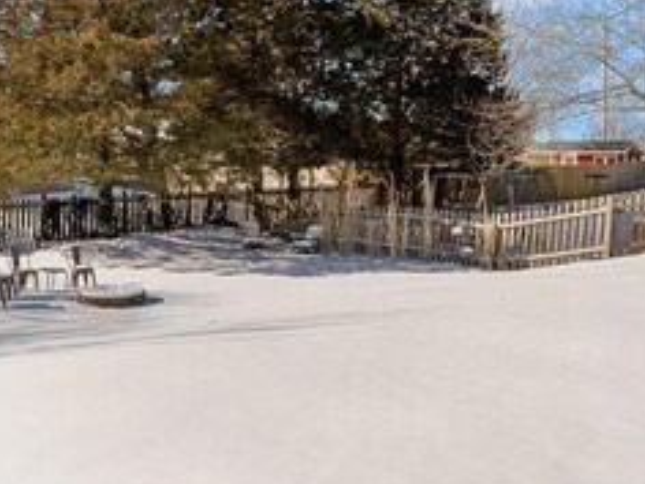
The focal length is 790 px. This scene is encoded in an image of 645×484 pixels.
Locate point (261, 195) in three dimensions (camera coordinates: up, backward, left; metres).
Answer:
(1.38, -23.09, 1.86)

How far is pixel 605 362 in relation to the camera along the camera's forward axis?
6.67 m

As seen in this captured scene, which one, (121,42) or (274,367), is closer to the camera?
(274,367)

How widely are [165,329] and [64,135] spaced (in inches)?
289

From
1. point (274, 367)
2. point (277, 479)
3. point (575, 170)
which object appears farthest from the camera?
point (575, 170)

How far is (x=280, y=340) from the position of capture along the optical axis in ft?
26.6

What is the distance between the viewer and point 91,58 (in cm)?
1501

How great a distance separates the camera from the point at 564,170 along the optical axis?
39693 mm

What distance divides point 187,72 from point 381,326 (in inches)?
397

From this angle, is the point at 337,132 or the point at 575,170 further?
the point at 575,170

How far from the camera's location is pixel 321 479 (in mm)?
4284

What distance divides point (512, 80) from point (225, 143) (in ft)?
22.5

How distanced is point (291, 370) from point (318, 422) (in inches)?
54.7

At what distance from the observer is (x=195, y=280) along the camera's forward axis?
1427cm

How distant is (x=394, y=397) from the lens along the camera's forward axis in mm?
5752

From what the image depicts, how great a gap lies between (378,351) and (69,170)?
10.7 m

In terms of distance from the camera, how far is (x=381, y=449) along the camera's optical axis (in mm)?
4741

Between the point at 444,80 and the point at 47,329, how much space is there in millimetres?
18541

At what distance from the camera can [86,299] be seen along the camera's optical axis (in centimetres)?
1120

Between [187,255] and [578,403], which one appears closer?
[578,403]

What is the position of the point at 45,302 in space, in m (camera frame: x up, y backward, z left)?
(-0.88, -11.38, 4.11)

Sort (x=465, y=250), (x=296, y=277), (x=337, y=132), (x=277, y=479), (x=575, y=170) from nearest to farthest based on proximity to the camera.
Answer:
(x=277, y=479), (x=296, y=277), (x=465, y=250), (x=337, y=132), (x=575, y=170)

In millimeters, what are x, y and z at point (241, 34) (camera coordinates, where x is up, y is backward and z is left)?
(5614, -20997, 2212)
